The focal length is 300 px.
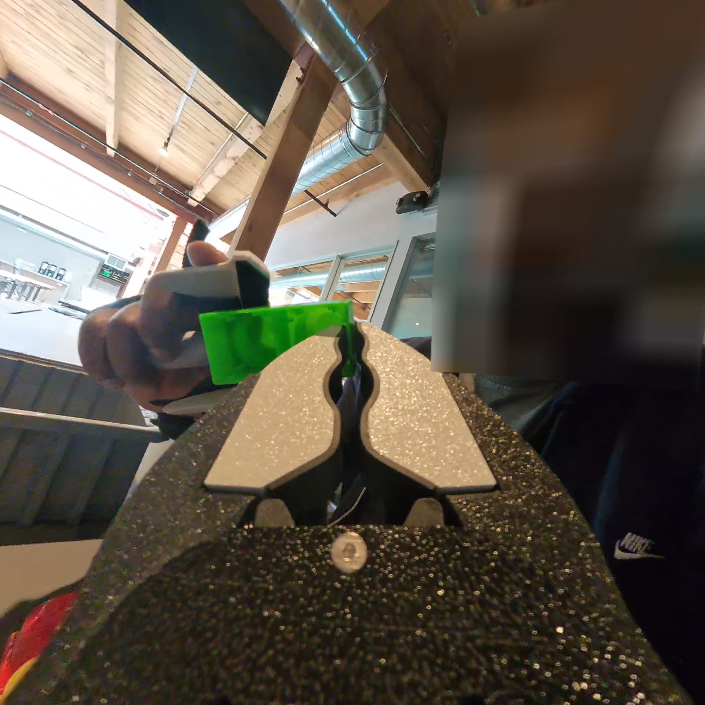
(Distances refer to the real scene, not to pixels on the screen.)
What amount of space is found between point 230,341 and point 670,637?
322 millimetres

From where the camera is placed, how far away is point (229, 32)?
1.733 metres

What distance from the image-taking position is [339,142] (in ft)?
7.339

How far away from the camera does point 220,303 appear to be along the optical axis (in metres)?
0.171

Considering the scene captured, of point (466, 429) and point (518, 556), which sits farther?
point (466, 429)

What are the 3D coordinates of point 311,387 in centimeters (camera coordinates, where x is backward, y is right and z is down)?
(-8.9, -1.2, 1.1)

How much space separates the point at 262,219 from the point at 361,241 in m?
1.689

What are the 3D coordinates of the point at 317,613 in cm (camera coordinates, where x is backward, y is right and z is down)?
(-4.2, -0.5, 3.7)

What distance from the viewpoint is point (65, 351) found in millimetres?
993

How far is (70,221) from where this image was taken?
4.720 m

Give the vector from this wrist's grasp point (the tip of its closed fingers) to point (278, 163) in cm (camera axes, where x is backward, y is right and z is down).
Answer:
(-165.7, -44.7, -113.6)

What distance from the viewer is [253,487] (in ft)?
0.205

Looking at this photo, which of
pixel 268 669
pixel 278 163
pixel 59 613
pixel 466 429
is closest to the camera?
pixel 268 669

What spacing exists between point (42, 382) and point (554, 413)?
2.178 ft

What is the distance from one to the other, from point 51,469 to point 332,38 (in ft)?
7.095

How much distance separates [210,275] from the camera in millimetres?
148

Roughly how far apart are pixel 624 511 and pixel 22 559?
474mm

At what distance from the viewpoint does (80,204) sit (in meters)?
4.758

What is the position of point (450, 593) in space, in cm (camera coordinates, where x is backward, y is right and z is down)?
(-4.4, 1.5, 3.6)

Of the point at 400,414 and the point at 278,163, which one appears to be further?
the point at 278,163

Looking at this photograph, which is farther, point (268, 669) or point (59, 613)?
point (59, 613)

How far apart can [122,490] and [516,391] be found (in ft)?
1.448

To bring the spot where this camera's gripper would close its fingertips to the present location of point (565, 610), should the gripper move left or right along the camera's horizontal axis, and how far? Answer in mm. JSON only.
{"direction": "right", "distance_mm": 31}

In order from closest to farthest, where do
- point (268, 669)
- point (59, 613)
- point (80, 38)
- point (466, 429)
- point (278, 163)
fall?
point (268, 669), point (466, 429), point (59, 613), point (278, 163), point (80, 38)

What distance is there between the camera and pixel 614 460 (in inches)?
9.86

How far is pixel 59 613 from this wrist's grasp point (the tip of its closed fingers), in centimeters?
20.3

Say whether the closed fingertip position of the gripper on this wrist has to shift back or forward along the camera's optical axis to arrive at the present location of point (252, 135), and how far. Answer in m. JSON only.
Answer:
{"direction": "forward", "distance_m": 3.037}
